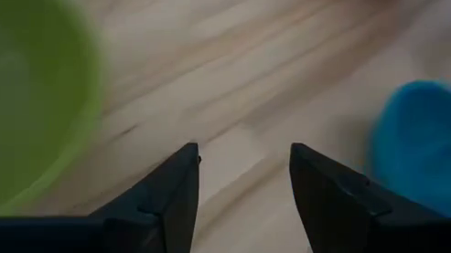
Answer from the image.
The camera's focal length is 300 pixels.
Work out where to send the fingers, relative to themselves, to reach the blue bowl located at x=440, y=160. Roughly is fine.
9 inches to the right, 4 inches down and 7 inches forward, gripper frame.
